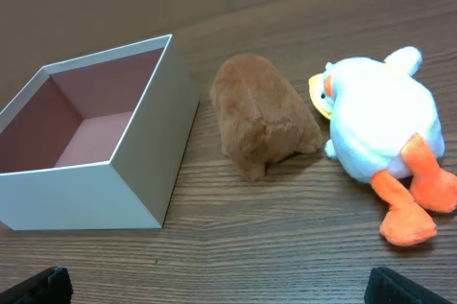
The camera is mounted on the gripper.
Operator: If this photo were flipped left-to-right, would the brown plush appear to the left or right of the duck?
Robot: Right.
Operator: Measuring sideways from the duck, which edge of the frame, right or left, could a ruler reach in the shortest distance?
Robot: Right.
